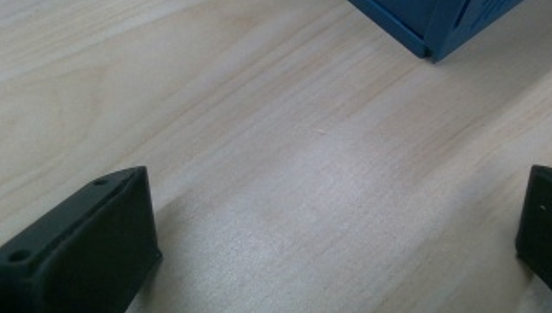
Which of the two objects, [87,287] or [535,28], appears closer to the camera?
[87,287]

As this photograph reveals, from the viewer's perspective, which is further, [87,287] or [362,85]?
[362,85]

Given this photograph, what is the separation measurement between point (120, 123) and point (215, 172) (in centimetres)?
3.6

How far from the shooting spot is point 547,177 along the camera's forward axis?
74mm

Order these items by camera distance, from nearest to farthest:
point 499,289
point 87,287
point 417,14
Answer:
point 87,287, point 499,289, point 417,14

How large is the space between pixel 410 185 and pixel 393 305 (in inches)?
1.32

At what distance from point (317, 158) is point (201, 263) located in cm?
4.4

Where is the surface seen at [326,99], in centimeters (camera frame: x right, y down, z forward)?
(1.6, -1.9, 12.2)

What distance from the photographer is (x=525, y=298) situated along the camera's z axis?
0.301 ft

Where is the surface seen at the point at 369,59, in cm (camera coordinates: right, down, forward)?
(3.2, -3.3, 12.7)

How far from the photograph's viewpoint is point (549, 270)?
0.075 metres

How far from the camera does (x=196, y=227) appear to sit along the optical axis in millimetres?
105

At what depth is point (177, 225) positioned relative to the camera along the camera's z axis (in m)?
0.106

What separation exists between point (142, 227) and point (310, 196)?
0.046m

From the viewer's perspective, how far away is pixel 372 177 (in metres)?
0.109

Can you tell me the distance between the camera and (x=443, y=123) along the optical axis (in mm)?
115

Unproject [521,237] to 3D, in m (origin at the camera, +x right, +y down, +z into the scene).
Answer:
(0.060, 0.020, 0.088)

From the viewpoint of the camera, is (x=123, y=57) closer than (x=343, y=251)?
No

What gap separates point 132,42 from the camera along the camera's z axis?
0.137m

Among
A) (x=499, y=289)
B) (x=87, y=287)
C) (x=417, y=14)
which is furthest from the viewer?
(x=417, y=14)

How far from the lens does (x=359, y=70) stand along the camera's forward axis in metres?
0.126

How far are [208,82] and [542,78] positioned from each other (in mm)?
112

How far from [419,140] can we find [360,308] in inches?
2.07
